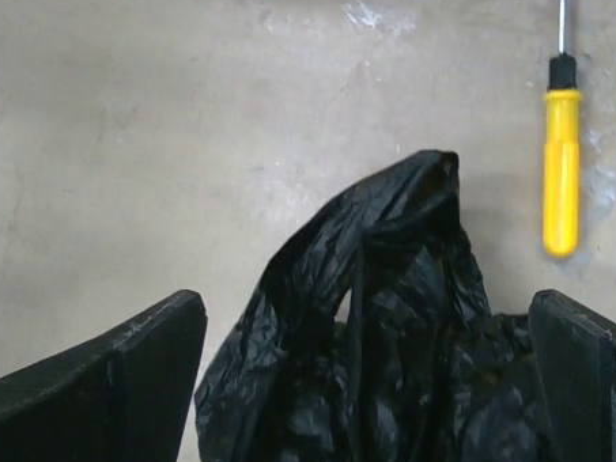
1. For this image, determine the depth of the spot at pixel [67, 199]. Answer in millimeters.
419 mm
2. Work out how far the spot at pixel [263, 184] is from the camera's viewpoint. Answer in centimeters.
36 cm
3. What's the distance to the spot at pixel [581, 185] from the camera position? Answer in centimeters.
29 cm
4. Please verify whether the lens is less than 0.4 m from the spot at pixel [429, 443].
yes
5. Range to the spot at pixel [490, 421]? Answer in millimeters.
197 mm
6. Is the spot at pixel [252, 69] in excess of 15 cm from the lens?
yes
